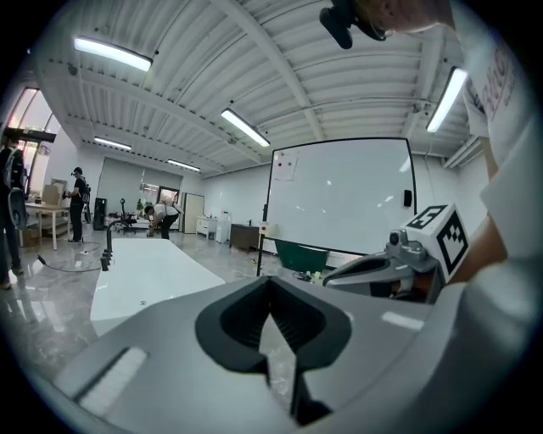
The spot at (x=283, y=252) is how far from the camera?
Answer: 2.5 m
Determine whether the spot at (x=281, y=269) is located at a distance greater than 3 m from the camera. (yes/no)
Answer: no
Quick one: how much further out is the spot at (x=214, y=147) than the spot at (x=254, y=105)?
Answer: 1.4 m
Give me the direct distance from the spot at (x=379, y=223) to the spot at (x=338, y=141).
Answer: 0.7 m
